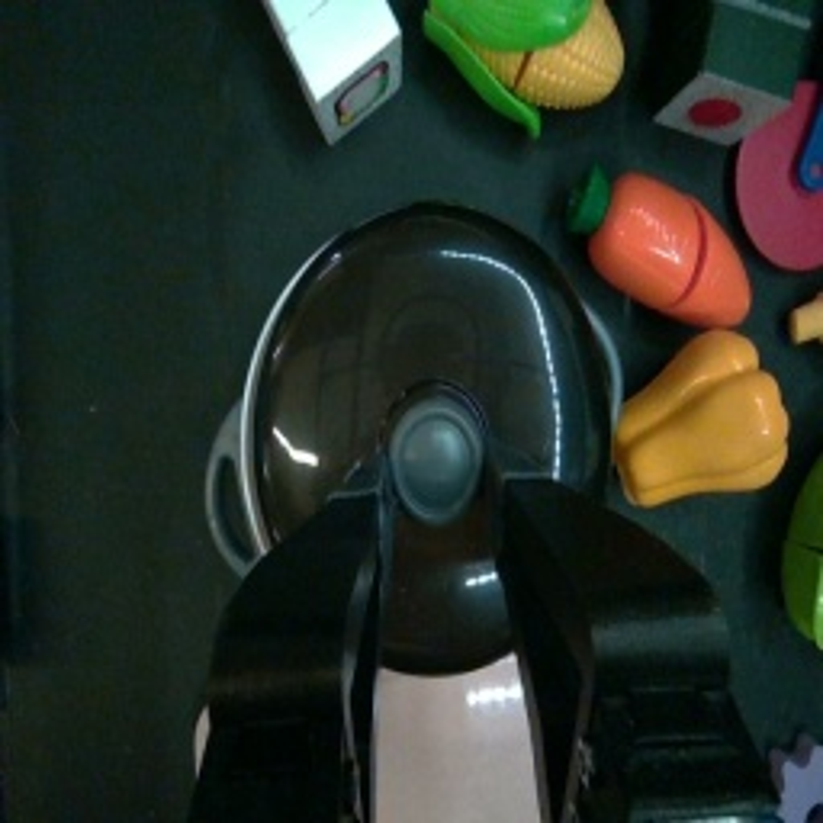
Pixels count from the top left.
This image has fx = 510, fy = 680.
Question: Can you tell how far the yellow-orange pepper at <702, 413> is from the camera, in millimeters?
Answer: 193 millimeters.

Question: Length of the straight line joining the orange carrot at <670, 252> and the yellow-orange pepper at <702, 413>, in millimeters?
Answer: Around 51 millimeters, point to point.

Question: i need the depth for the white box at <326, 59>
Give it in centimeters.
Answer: Somewhere near 19.7 centimeters.

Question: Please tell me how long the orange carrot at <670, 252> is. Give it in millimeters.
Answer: I'd say 79 millimeters.

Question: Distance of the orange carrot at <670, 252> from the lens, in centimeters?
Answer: Roughly 20.5 centimeters from the viewpoint.

